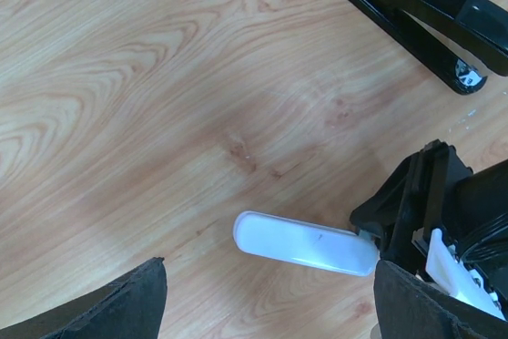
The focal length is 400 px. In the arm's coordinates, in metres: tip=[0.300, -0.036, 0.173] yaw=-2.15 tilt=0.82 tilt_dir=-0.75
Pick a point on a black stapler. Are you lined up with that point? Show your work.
Black stapler: at (473, 22)
Going straight down, the gripper lands at: (235, 230)
Error right in the image ~ 0.161 m
Error up in the image ~ 0.147 m
Image right, in the arm's axes = (cos(yaw), sin(yaw)) = (cos(-2.15), sin(-2.15)) = (-0.547, -0.837)
Image up, in the arm's axes = (-sin(yaw), cos(yaw)) = (0.837, -0.547)
Move = error right * image right + error up * image up = 0.161 * (-0.547, -0.837) + 0.147 * (0.837, -0.547) = (0.035, -0.215) m
Target = tip + move = (0.300, -0.036) + (0.035, -0.215) = (0.335, -0.251) m
Length of the move = sqrt(0.035**2 + (-0.215)**2) = 0.218 m
Lined up (within 0.02 m)? 0.218 >= 0.02, so no
